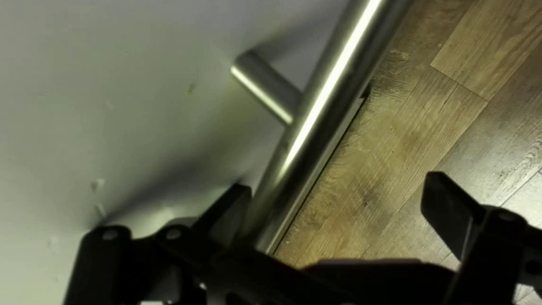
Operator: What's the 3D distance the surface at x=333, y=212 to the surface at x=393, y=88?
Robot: 42.5 cm
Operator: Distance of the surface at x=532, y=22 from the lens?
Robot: 68.1 cm
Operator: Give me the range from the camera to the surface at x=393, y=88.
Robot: 89.2 cm
